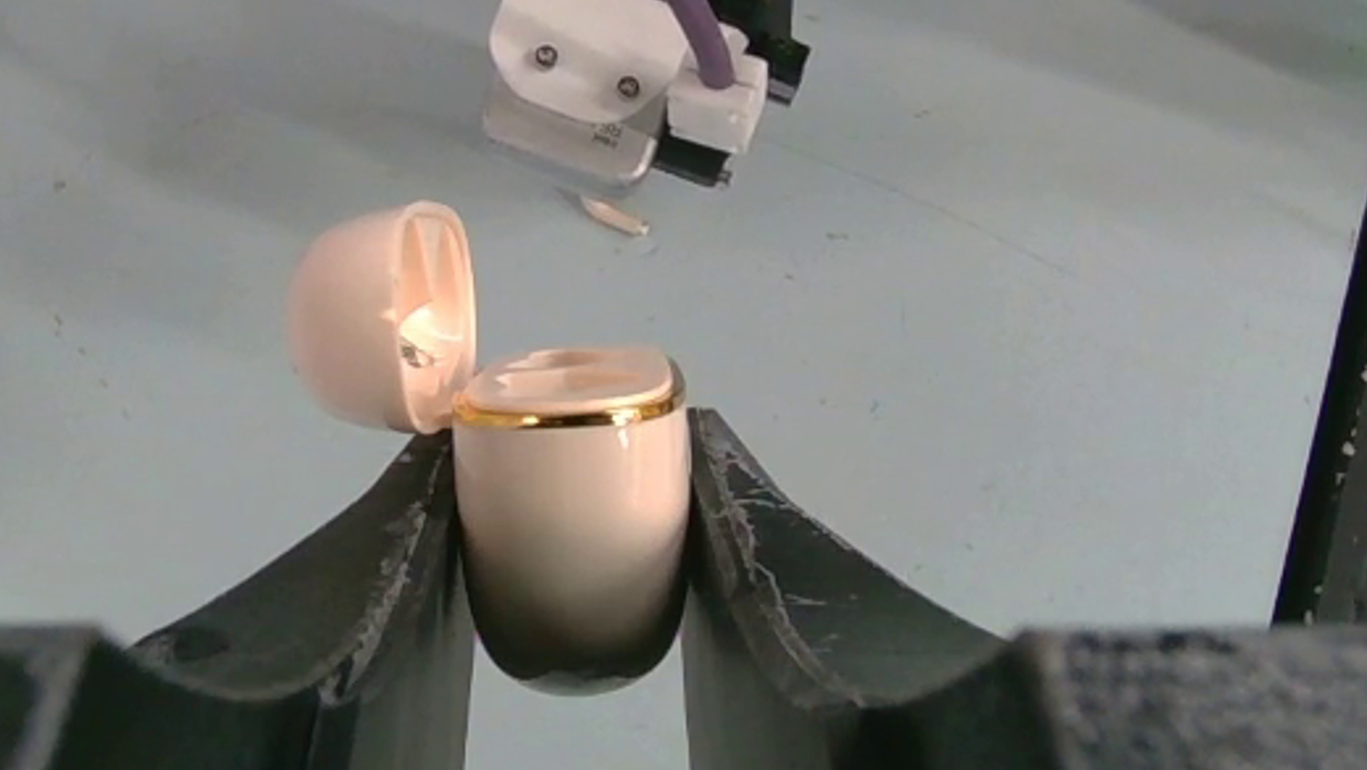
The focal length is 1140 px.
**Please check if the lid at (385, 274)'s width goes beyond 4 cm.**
no

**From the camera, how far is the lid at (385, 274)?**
10.3 cm

